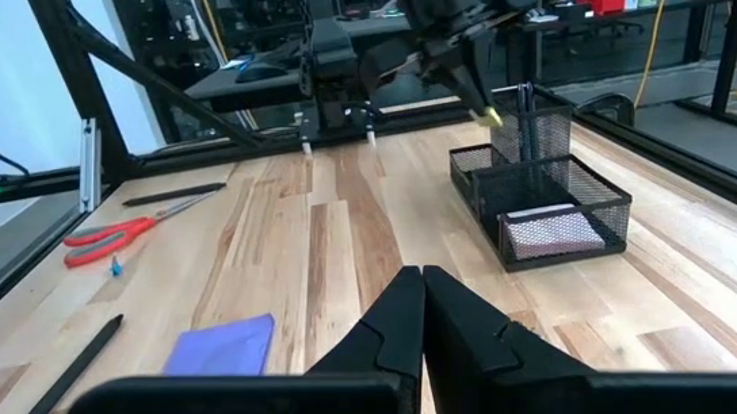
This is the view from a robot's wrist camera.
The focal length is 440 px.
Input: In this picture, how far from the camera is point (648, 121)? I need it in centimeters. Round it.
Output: 285 cm.
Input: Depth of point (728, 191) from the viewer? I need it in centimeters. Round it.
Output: 42 cm.
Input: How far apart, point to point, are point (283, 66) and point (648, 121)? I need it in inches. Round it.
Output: 108 in.
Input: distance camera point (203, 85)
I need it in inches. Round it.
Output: 41 in.
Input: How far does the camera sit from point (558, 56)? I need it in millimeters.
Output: 3527 mm.
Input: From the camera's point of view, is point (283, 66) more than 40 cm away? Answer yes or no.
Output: Yes.
